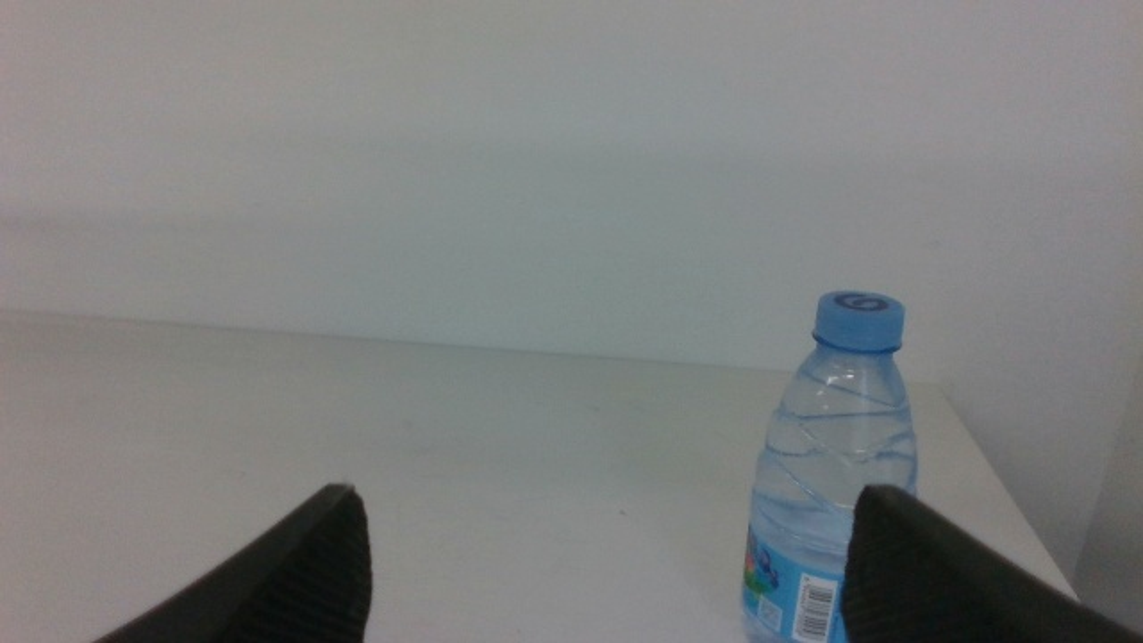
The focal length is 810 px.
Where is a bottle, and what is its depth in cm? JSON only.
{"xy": [840, 447], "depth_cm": 31.1}
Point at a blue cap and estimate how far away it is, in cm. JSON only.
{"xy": [859, 324], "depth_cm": 30.1}
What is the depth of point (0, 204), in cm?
69.2
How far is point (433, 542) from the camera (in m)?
0.43
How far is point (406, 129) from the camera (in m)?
0.62
